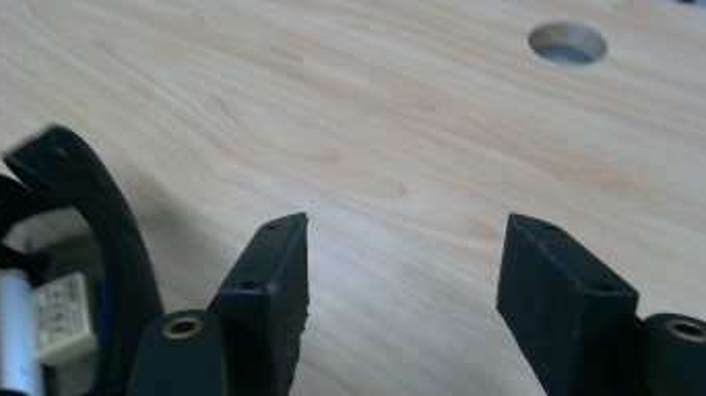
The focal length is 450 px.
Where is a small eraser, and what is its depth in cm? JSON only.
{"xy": [58, 298], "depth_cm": 18.8}
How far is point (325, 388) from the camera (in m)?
0.17
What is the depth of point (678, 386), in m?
0.06
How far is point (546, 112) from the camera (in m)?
0.26
